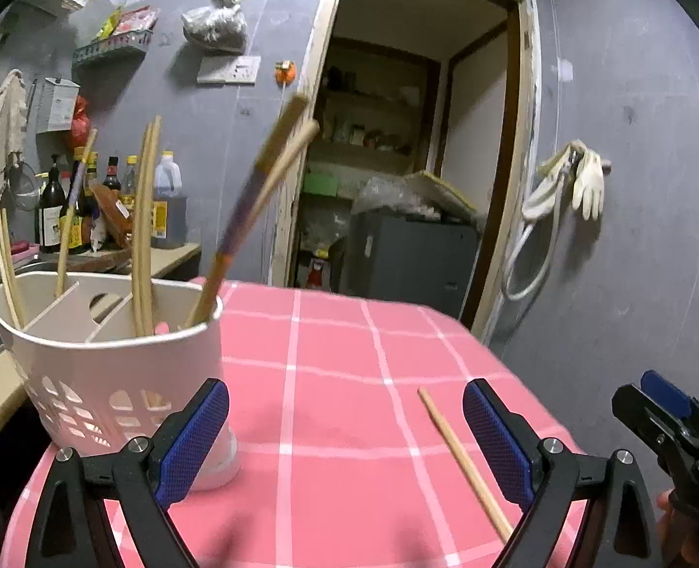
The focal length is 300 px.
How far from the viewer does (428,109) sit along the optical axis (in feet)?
5.988

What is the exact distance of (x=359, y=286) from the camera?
140.6 centimetres

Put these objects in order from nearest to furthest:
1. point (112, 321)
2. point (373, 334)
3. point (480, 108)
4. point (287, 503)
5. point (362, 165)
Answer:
point (112, 321), point (287, 503), point (373, 334), point (480, 108), point (362, 165)

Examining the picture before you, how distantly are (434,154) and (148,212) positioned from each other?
205.8 cm

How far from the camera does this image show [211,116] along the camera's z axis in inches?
25.67

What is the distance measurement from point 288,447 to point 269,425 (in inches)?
1.05

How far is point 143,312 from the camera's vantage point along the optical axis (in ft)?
0.472

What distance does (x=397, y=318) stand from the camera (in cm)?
46.3

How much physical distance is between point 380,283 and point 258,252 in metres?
0.597

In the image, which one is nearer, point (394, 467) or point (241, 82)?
point (394, 467)

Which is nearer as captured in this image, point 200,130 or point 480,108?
point 200,130

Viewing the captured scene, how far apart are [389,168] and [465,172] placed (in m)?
0.695

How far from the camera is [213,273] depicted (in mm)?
113

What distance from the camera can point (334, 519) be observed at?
15.0 centimetres

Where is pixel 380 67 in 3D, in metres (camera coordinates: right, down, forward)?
(0.234, -1.595, 1.764)

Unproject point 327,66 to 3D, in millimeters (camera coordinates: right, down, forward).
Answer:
(-147, -1556, 1711)

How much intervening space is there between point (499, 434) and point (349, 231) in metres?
1.556

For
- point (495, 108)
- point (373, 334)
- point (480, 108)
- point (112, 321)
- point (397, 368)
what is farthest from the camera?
point (480, 108)

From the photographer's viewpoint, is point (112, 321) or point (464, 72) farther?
point (464, 72)

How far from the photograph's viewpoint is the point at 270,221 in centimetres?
77.9

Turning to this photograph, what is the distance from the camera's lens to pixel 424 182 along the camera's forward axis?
122.9cm

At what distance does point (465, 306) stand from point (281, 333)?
0.908 metres

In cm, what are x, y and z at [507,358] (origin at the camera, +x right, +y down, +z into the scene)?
(58.9, 26.9, 97.7)
